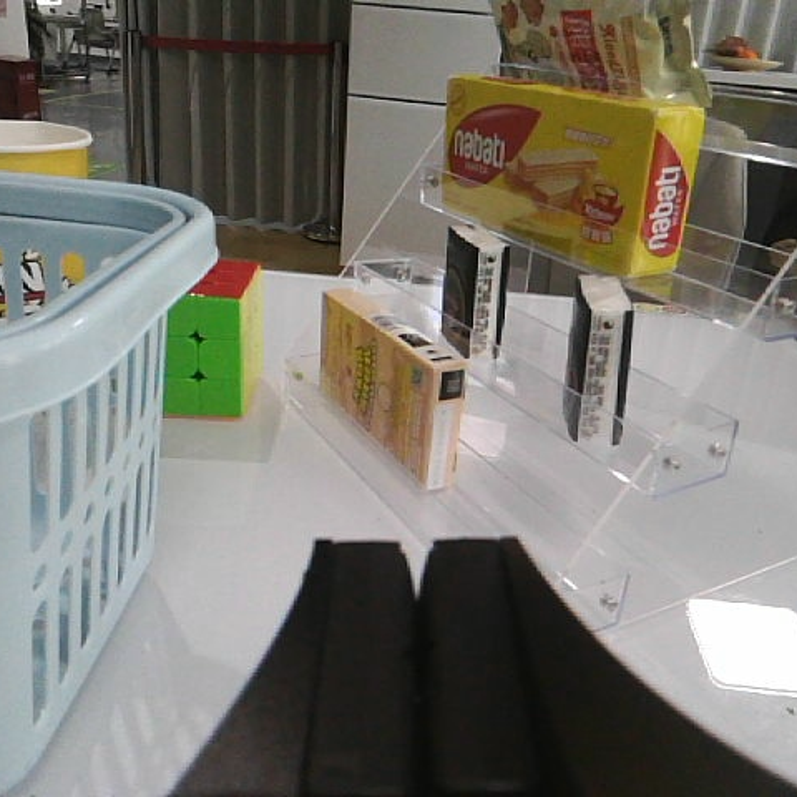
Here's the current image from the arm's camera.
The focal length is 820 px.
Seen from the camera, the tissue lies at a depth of 0.40 m.
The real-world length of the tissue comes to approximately 0.08 m.
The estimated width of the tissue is 0.03 m.
